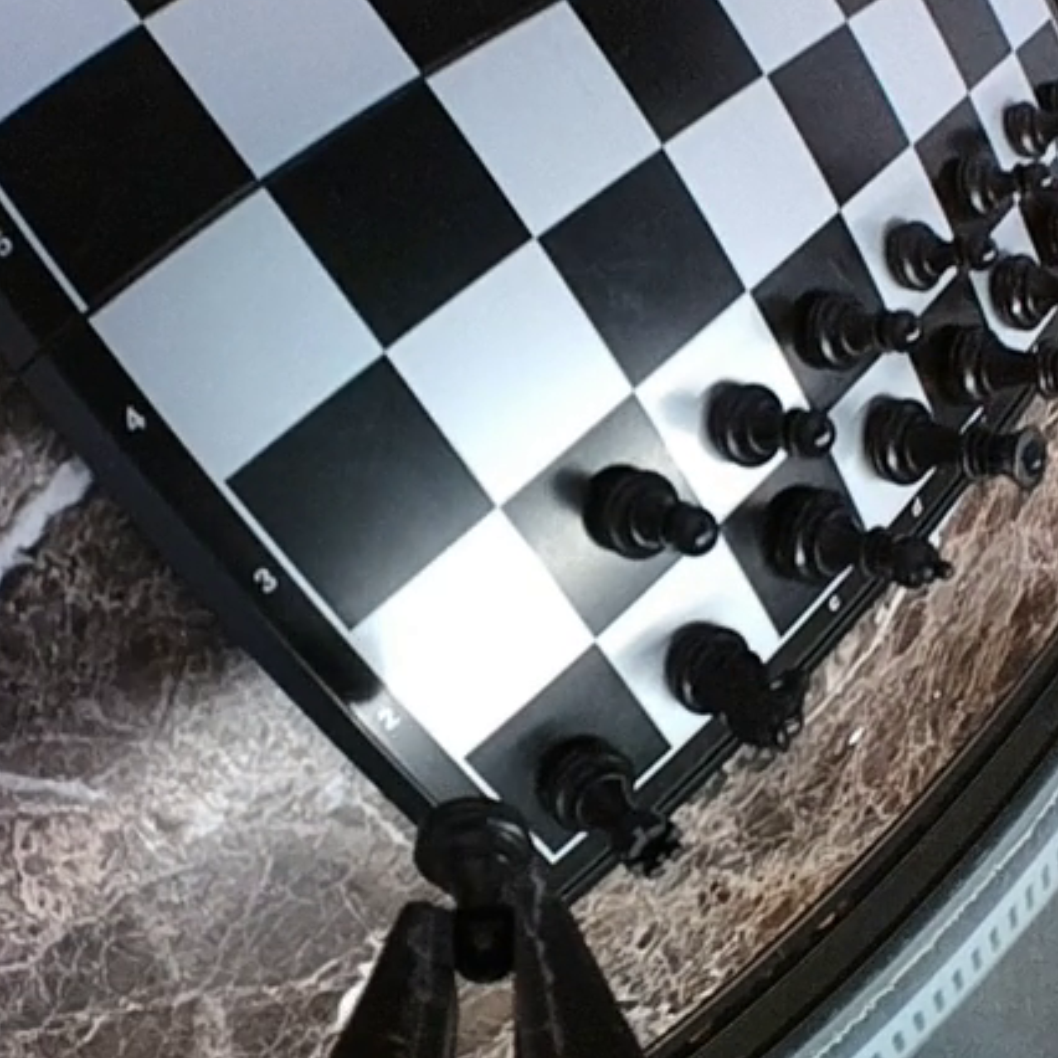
Grasp planning: width of the corner square located at [363, 490]?
3.1 cm
What's the range from the camera to the board located at [373, 209]?
12.6 cm
